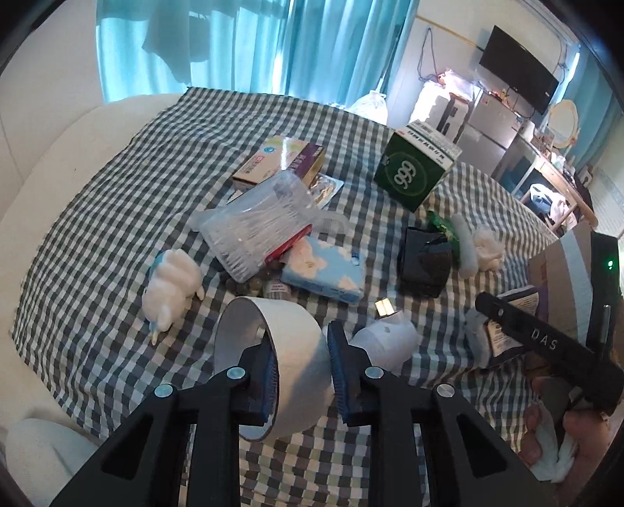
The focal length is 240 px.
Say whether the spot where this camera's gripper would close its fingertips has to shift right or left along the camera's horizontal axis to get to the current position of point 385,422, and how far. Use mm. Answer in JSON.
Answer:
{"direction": "right", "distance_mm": 23}

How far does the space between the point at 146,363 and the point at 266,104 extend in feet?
1.423

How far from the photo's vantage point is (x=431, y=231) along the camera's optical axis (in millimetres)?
235

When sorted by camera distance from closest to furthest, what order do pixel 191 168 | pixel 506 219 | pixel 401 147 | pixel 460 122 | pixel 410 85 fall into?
1. pixel 401 147
2. pixel 191 168
3. pixel 506 219
4. pixel 460 122
5. pixel 410 85

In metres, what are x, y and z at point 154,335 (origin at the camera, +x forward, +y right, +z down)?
(0.160, -0.118, 0.054)

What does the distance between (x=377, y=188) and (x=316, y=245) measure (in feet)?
0.504

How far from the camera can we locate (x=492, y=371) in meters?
0.189

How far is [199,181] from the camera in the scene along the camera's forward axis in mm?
271

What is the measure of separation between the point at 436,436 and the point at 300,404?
61 mm

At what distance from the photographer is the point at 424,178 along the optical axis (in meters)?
0.245

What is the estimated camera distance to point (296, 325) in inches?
4.25

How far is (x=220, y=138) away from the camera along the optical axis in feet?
1.036

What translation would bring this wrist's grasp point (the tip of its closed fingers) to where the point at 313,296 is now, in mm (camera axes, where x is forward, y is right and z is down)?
(90, 10, -9)

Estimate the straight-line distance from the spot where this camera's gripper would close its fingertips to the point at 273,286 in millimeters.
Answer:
84

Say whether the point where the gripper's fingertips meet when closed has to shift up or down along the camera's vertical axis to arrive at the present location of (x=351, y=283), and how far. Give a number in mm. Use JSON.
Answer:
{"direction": "up", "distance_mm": 21}

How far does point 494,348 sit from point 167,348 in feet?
1.005

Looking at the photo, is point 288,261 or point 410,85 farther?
point 410,85

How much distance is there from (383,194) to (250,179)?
179 millimetres

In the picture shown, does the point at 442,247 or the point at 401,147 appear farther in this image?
the point at 401,147

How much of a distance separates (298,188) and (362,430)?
0.678 ft

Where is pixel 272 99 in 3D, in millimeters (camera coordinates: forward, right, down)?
(362, -56, -309)

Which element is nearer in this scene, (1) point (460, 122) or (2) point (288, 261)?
(2) point (288, 261)

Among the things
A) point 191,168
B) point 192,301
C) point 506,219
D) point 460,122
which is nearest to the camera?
point 192,301

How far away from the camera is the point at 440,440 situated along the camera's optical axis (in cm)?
4.7

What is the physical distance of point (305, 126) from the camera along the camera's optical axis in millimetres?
347

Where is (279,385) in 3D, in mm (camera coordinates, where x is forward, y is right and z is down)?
(89, -9, 48)

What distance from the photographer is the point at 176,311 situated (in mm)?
168
